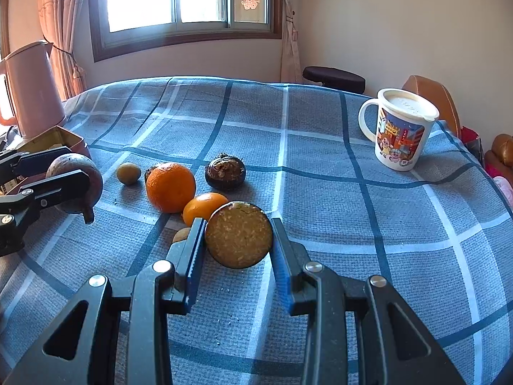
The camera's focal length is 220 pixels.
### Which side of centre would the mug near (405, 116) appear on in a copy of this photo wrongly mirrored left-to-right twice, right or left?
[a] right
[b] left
a

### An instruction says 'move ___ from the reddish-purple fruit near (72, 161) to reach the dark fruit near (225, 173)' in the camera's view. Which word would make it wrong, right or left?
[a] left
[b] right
a

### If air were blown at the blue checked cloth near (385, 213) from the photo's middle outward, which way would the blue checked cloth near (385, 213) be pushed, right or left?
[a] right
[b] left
a

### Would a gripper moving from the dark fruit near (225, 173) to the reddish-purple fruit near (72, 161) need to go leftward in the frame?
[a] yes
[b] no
a

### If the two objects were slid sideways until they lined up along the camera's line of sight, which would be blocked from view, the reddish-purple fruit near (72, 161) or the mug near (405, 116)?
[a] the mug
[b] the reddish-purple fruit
a

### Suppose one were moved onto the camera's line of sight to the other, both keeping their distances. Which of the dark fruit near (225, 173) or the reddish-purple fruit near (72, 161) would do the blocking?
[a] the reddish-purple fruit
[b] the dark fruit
a

